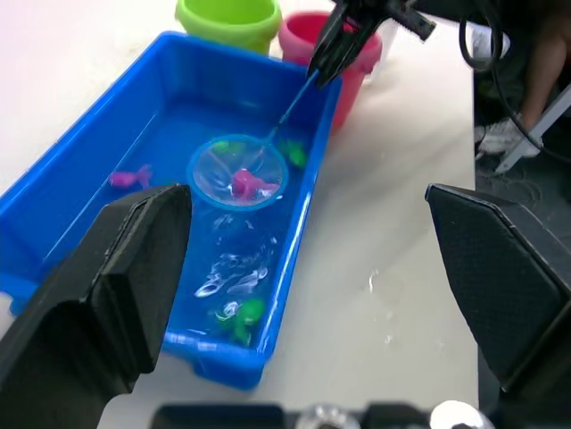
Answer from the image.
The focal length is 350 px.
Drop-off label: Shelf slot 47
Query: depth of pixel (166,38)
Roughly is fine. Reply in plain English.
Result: Maybe 34 centimetres.
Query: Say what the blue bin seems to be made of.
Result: The blue bin seems to be made of plastic.
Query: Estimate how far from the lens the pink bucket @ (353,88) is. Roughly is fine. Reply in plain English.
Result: 36 centimetres, roughly.
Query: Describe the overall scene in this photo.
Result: A blue plastic bin holding water and a few small pink and green toys sits on a pale tabletop, with a round blue scoop net reaching into it. A green and a pink bucket stand behind the bin, and another dark gripper holds the net's handle. Dark gripper jaws frame the view, and part of a person's leg and shoe shows in the upper right background.
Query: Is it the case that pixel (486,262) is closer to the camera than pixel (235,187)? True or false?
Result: true
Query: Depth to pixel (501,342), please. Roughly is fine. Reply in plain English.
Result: About 7 centimetres from the camera.
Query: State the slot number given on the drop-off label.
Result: Slot 47
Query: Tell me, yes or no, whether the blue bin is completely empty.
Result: No, it has water and small toys in it.
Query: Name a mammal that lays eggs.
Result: The echidna
